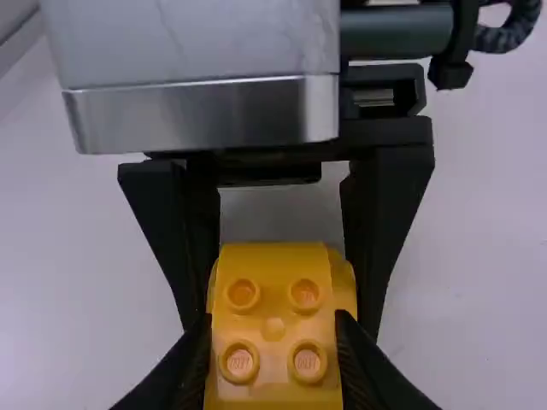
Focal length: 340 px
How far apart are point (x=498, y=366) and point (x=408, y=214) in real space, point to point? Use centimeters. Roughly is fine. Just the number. 8
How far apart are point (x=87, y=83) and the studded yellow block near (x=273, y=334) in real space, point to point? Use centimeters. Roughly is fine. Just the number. 7
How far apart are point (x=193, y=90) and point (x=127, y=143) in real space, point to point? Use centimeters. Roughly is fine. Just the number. 2
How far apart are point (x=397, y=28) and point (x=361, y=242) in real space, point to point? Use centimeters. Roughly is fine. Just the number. 6
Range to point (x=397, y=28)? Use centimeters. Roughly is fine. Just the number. 8
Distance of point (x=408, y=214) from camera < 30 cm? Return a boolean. true
